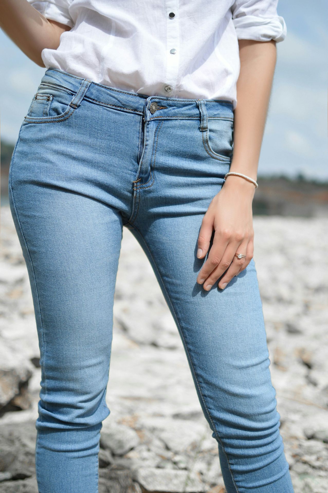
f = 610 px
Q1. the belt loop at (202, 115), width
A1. 12 mm

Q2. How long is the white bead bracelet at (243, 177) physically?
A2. 57 mm

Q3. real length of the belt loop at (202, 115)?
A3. 54 mm

